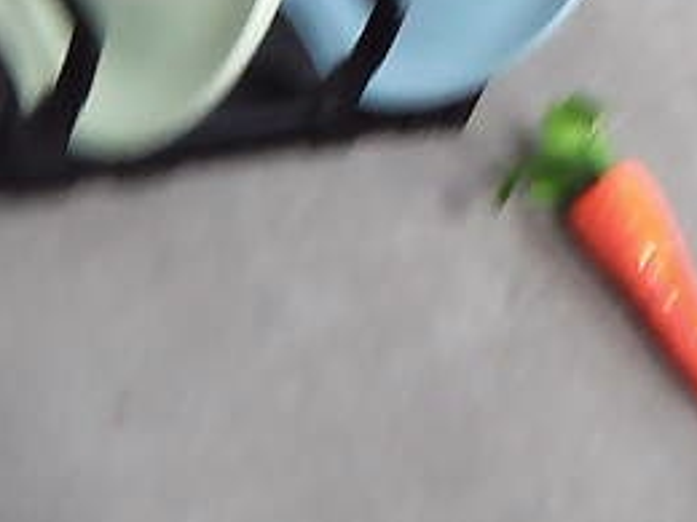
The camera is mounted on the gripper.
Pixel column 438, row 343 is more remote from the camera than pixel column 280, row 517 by 82 mm.
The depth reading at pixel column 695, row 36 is 742 mm.
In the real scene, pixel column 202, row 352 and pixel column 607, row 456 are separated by 174 mm, point to point.
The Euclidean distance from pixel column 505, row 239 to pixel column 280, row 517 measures 200 mm.
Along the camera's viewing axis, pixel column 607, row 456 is 502 mm out.
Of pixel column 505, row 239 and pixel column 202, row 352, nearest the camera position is pixel column 202, row 352.
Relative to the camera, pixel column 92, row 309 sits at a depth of 467 mm.
